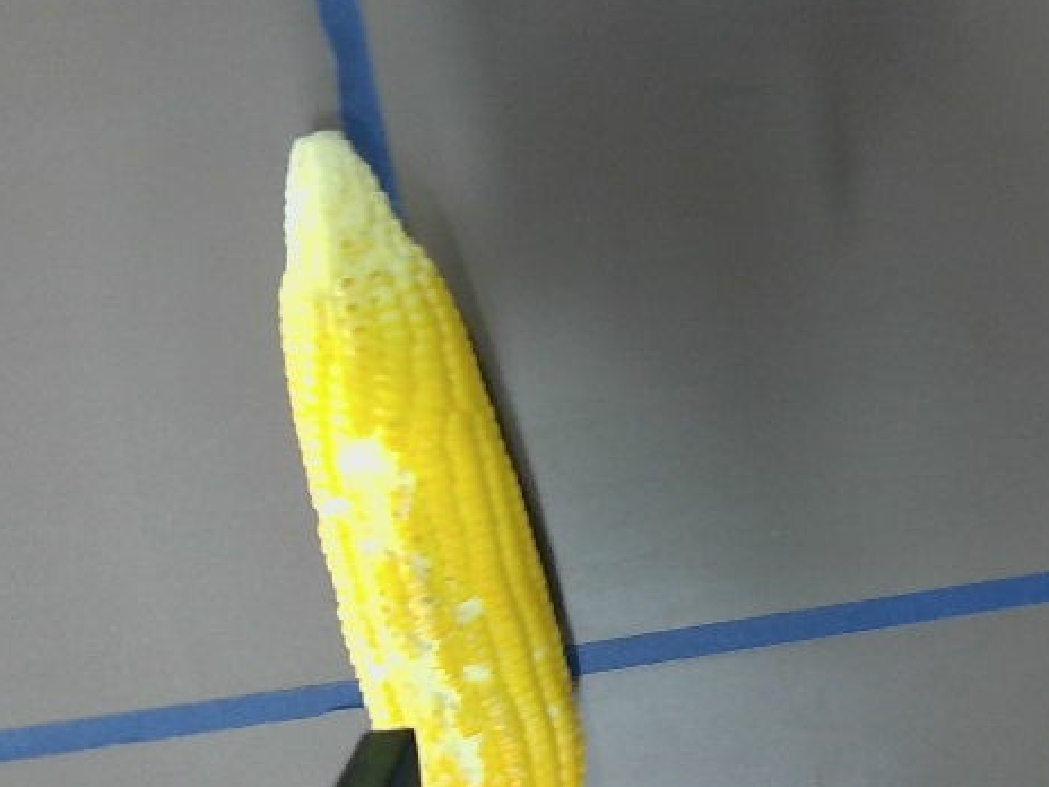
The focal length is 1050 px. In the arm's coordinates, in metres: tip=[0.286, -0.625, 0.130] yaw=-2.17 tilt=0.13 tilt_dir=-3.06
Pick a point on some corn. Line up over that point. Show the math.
Corn: at (446, 609)
Spot straight below the gripper: (657, 473)
Gap right in the picture: about -0.054 m
Gap up in the picture: about -0.016 m
Picture right, in the arm's axes = (cos(yaw), sin(yaw)) = (cos(-2.17), sin(-2.17)) = (-0.564, -0.826)
Picture up, in the arm's axes = (-sin(yaw), cos(yaw)) = (0.826, -0.564)
Move = gap right * picture right + gap up * picture up = -0.054 * (-0.564, -0.826) + (-0.016) * (0.826, -0.564) = (0.017, 0.054) m
New position = tip + move = (0.286, -0.625) + (0.017, 0.054) = (0.303, -0.571) m
Distance to move = sqrt(0.017^2 + 0.054^2) = 0.057 m
Lined up already (within 0.02 m)? 0.057 >= 0.02, so no
